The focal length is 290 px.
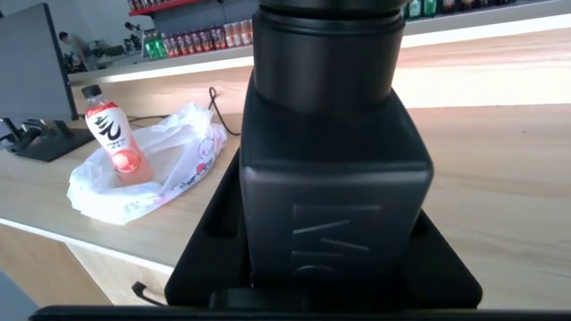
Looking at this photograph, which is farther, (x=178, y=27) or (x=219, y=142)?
(x=178, y=27)

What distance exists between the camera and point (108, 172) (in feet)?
1.921

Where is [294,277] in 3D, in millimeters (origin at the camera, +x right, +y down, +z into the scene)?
(2, 29, 73)

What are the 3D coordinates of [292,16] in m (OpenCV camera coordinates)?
(0.001, -0.028, 0.057)

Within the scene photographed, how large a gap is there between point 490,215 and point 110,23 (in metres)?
3.932

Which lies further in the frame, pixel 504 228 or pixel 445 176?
pixel 445 176

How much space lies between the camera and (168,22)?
2334mm

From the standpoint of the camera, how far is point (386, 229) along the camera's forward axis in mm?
63

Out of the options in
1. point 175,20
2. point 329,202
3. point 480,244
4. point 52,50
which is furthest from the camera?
point 175,20

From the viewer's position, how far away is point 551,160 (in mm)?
437

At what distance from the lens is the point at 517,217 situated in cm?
36.3

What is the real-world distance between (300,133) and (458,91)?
659mm

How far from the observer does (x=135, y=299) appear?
564 millimetres

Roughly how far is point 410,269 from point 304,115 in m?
0.045

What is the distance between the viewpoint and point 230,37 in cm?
213.6

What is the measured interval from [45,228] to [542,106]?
38.87 inches

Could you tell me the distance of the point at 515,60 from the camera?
53.4 cm
